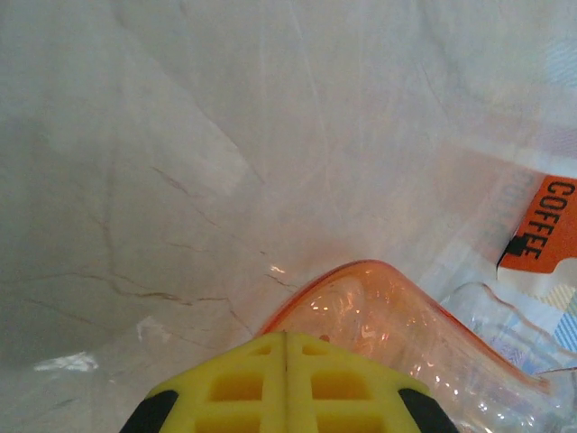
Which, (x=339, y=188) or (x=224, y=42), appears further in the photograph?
(x=339, y=188)

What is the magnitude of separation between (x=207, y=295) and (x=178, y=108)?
0.051 m

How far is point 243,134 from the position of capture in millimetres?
87

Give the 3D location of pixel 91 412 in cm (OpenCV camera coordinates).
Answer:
(-4.6, 4.7, 8.5)

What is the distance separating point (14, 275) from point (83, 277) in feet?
0.038

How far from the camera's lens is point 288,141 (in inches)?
3.87

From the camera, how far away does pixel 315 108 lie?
3.98 inches

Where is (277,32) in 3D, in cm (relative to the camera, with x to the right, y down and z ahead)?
(-0.1, -4.4, 8.3)

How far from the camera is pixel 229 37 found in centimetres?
7.5

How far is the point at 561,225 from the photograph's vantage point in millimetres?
369

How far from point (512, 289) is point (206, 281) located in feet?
1.479

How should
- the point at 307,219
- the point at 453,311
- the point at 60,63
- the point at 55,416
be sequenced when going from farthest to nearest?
the point at 453,311 → the point at 307,219 → the point at 55,416 → the point at 60,63

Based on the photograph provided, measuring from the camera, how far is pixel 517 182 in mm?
320

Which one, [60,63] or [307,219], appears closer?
[60,63]

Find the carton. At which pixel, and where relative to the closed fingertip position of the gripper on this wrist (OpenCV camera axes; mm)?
(545, 225), offset (283, -26, 286)

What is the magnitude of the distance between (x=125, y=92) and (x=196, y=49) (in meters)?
0.017

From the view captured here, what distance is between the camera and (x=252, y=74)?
0.082 m

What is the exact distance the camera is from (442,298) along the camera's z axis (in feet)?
0.925
